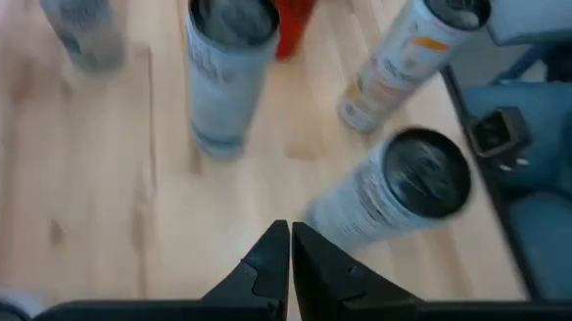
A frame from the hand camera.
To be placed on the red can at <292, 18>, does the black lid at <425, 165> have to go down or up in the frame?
up
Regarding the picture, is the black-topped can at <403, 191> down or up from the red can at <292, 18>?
down
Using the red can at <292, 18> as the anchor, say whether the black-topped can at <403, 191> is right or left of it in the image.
right
